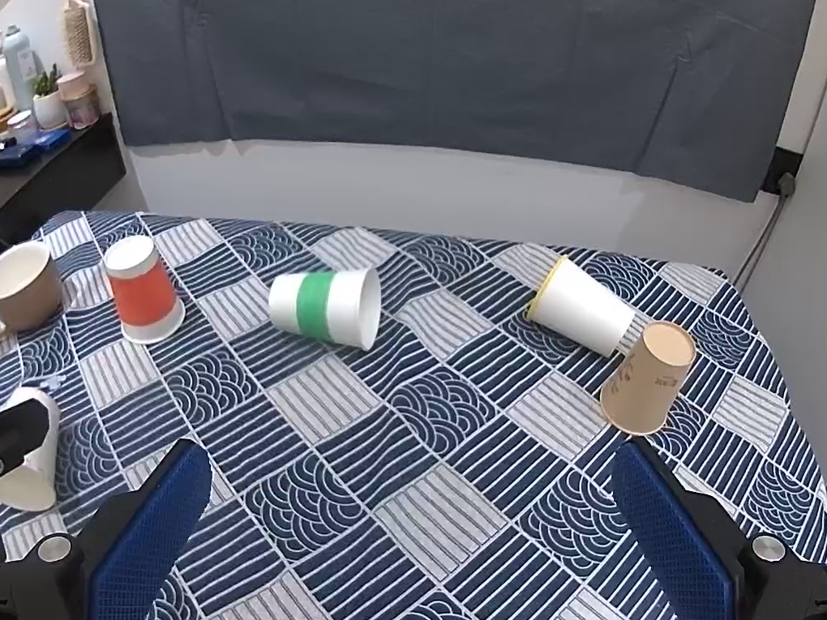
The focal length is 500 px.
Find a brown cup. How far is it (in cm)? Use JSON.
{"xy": [638, 395], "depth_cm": 38.0}
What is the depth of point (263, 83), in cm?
71.0
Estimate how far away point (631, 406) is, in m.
0.389
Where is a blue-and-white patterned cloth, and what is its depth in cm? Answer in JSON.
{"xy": [413, 604], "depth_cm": 29.6}
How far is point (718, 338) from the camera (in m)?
0.489
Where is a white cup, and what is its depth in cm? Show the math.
Location: (570, 304)
Edges: (567, 336), (598, 282)
Size in pixels = √((598 - 567)² + (336 - 282)²) = 62 px
Real size ≈ 5.9 cm
Depth = focal length · real size / size in pixels = 500 · 5.9 / 62 = 47.6 cm
